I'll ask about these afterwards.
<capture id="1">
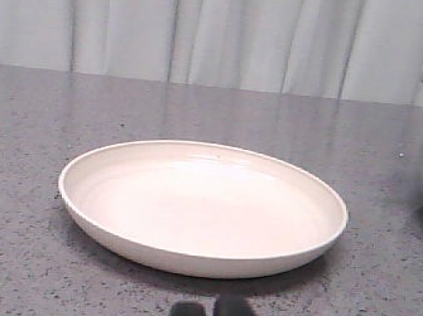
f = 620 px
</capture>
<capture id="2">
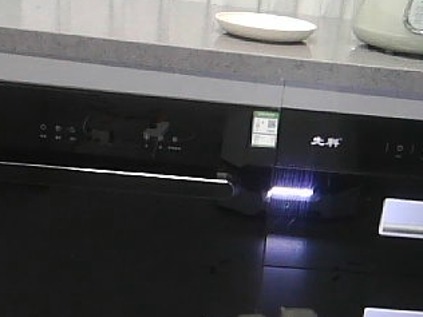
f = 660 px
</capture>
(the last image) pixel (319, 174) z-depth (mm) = 1198
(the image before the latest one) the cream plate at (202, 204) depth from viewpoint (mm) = 461
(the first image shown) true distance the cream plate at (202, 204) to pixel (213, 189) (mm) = 29
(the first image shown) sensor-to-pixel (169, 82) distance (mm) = 857
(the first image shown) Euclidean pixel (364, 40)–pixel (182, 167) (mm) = 463
